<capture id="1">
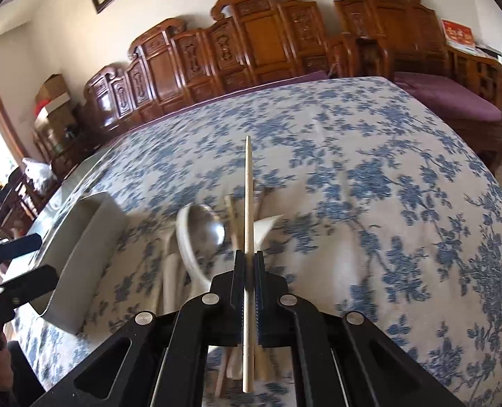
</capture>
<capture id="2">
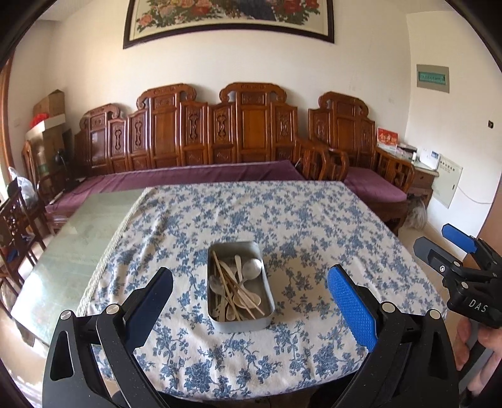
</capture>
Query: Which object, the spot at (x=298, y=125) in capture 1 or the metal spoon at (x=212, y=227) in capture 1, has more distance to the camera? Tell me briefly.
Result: Probably the spot at (x=298, y=125) in capture 1.
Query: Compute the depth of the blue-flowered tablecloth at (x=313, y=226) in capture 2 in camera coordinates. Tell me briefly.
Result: About 612 mm from the camera.
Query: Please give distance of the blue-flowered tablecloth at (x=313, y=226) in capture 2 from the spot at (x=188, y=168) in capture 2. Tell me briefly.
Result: Looks like 1068 mm.
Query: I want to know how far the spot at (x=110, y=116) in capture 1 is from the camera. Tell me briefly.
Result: 1447 mm.
